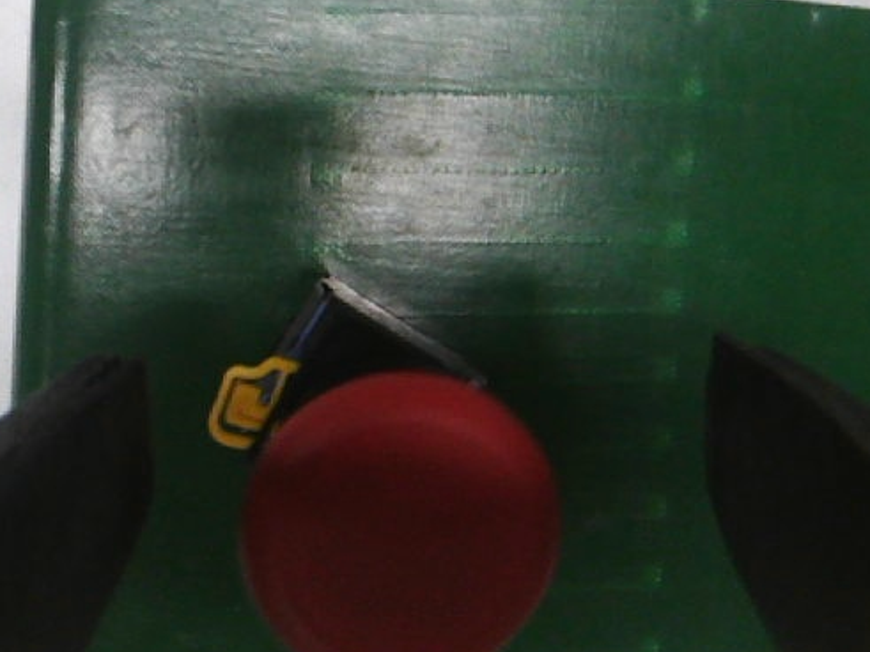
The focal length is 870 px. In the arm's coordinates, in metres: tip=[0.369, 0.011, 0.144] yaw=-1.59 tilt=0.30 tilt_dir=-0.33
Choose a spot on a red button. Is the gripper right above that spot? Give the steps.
Red button: pixel (403, 516)
Going straight down, the gripper lands at: (416, 437)
Gap right in the image ≈ -0.002 m
Gap up in the image ≈ -0.010 m
Image right, in the arm's axes = (cos(yaw), sin(yaw)) = (cos(-1.59), sin(-1.59)) = (-0.019, -1.000)
Image up, in the arm's axes = (-sin(yaw), cos(yaw)) = (1.000, -0.019)
Move = gap right · image right + gap up · image up = -0.002 · (-0.019, -1.000) + (-0.010) · (1.000, -0.019) = (-0.010, 0.002) m
New position = tip + move = (0.369, 0.011) + (-0.010, 0.002) = (0.359, 0.013) m
Distance to move = √((-0.010)² + 0.002²) = 0.010 m
Lined up (within 0.02 m)? 0.010 < 0.02, so yes
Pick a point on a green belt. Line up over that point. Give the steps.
Green belt: pixel (477, 142)
Going straight down, the gripper lands at: (416, 437)
Gap right in the image ≈ 0.017 m
Gap up in the image ≈ 0.043 m
Image right, in the arm's axes = (cos(yaw), sin(yaw)) = (cos(-1.59), sin(-1.59)) = (-0.019, -1.000)
Image up, in the arm's axes = (-sin(yaw), cos(yaw)) = (1.000, -0.019)
Move = gap right · image right + gap up · image up = 0.017 · (-0.019, -1.000) + 0.043 · (1.000, -0.019) = (0.043, -0.018) m
New position = tip + move = (0.369, 0.011) + (0.043, -0.018) = (0.412, -0.007) m
Distance to move = √(0.043² + (-0.018)²) = 0.047 m
Already lined up (within 0.02 m)? 0.047 ≥ 0.02, so no
